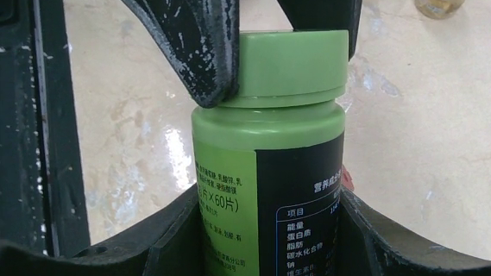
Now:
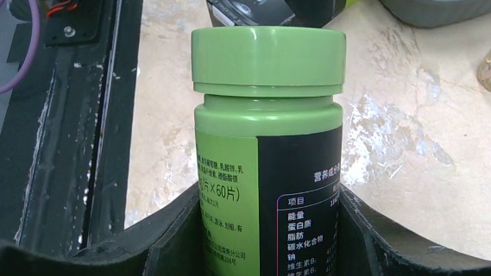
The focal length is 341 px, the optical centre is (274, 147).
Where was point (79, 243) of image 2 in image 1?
[43, 232]
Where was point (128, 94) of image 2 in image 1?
[63, 73]
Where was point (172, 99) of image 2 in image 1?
[112, 71]
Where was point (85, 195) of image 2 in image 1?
[39, 184]
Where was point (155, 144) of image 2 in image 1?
[103, 120]
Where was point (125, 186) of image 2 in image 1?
[80, 168]
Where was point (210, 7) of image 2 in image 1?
out of view
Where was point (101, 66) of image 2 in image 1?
[28, 47]
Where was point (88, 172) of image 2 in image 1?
[37, 160]
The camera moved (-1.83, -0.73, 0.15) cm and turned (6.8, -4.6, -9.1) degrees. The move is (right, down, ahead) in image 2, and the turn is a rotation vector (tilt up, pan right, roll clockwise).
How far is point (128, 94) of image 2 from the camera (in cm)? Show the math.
Match in image 1: (63, 73)
Lens distortion: small
Corrected for the turn = (63, 73) rotated by (-6.8, 4.6, 9.1) degrees = (113, 89)
Shift in x = 113 − 128 = -15 px
Pixels from centre = 113 − 274 = -161 px
Depth = (focal length × move right − pixels from centre × move ahead) ÷ shift = (341 × (-1.83) − (-161) × 0.15) ÷ (-15) = (-624.03 − (-24.15)) ÷ (-15) = -599.88 ÷ (-15) = 40.0 cm
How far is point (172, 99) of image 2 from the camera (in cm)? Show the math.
Match in image 1: (112, 71)
Lens distortion: small
Corrected for the turn = (112, 71) rotated by (-6.8, 4.6, 9.1) degrees = (157, 93)
Shift in x = 157 − 172 = -15 px
Pixels from centre = 157 − 274 = -117 px
Depth = (focal length × move right − pixels from centre × move ahead) ÷ shift = (341 × (-1.83) − (-117) × 0.15) ÷ (-15) = (-624.03 − (-17.55)) ÷ (-15) = -606.48 ÷ (-15) = 40.4 cm
